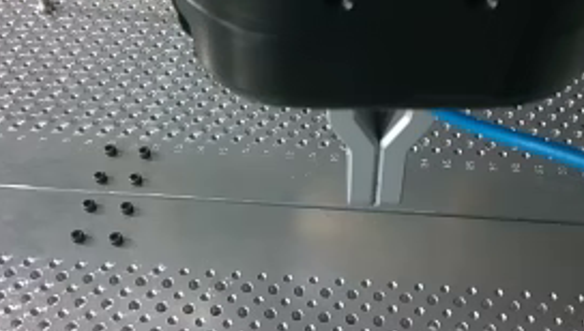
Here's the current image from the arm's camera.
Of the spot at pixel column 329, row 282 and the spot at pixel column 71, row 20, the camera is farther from the spot at pixel column 71, row 20.
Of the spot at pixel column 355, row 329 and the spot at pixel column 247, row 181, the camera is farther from the spot at pixel column 247, row 181.
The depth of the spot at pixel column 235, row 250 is 51.8 centimetres.
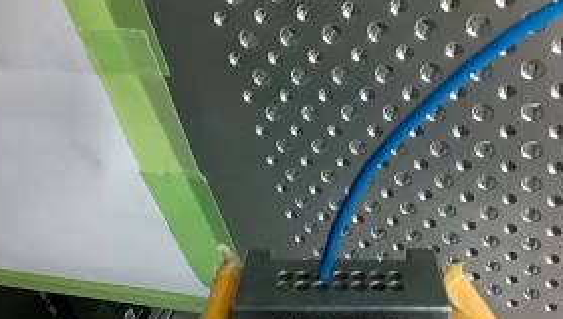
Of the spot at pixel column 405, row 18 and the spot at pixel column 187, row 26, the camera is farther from the spot at pixel column 187, row 26.
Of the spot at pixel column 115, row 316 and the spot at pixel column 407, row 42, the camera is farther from the spot at pixel column 115, row 316.
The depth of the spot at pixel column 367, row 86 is 26.8 centimetres.
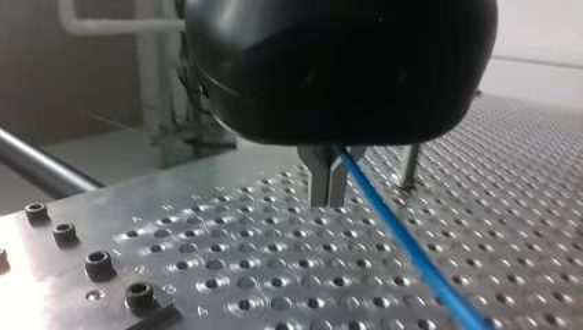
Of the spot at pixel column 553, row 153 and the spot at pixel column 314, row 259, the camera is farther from the spot at pixel column 553, row 153.
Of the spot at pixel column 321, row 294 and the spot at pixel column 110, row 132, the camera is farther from the spot at pixel column 110, row 132.
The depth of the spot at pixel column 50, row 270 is 18.1 centimetres.
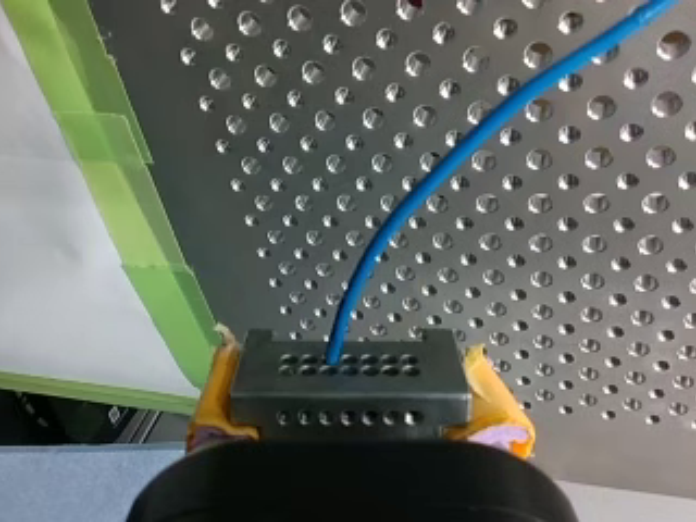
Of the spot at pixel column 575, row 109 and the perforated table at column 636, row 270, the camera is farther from the perforated table at column 636, row 270.
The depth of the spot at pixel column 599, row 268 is 27.2 centimetres.
